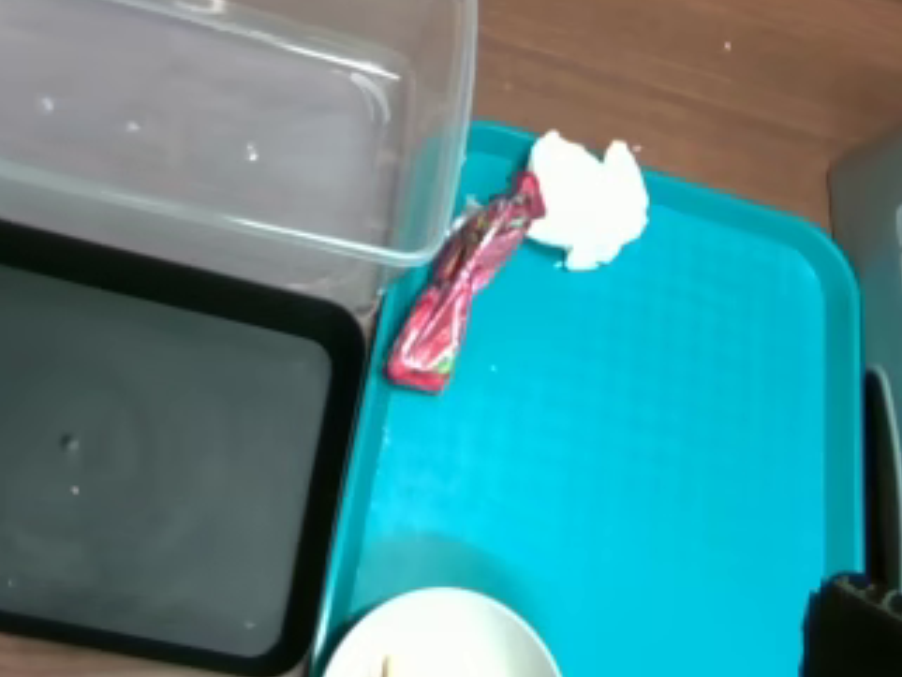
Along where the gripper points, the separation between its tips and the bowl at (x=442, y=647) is 9.9 inches.
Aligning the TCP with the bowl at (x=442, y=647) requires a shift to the right.
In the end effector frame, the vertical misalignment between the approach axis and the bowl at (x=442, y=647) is 11.1 inches down.
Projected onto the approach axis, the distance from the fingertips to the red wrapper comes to 15.7 inches.
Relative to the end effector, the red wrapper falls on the right.
